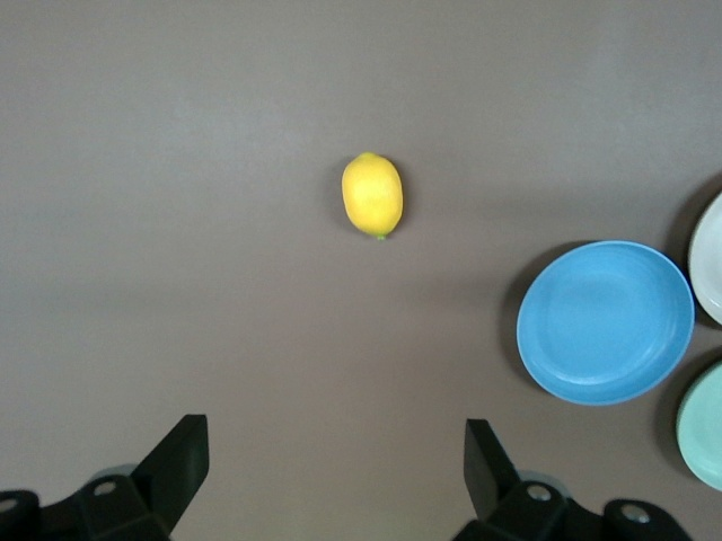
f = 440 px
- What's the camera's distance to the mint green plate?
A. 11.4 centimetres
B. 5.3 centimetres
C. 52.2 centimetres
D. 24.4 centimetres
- C
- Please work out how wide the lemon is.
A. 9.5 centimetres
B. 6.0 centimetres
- B
